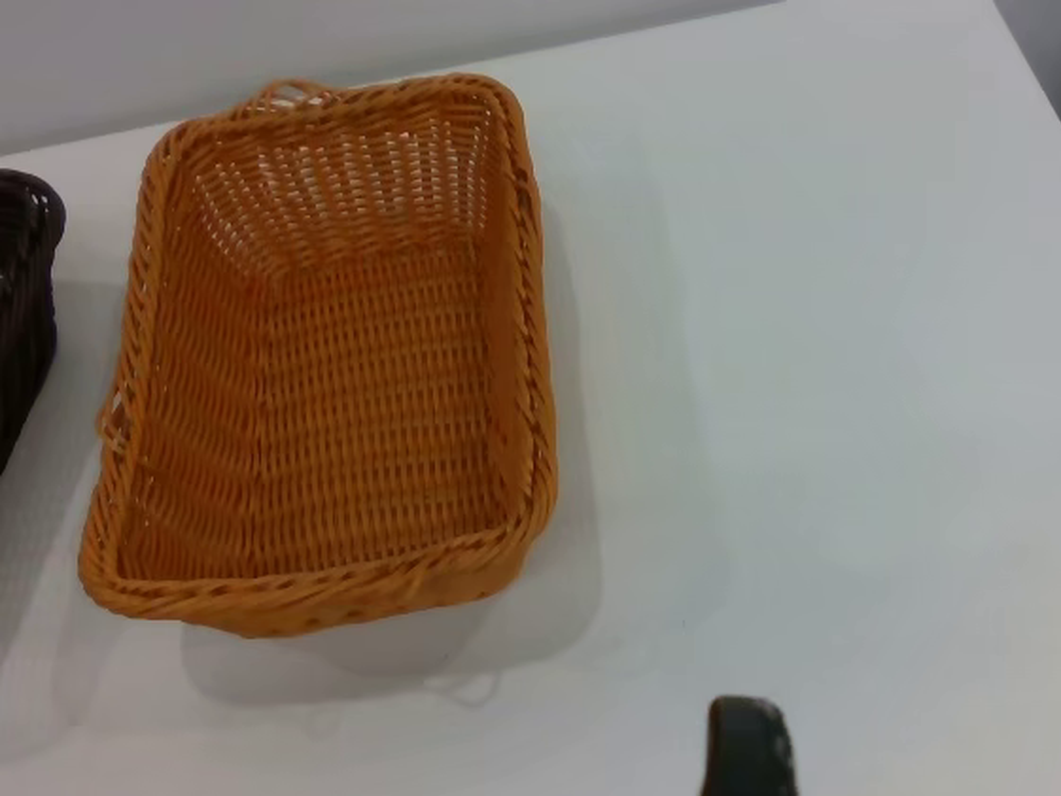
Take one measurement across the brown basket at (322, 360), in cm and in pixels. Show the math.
True size ≈ 19.7 cm
Edge pixels: (118, 366), (547, 347)
Apparent size = √((547 − 118)² + (366 − 347)²) = 429 px
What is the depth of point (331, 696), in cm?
51.1
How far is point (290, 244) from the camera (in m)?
0.647
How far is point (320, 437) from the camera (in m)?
0.584
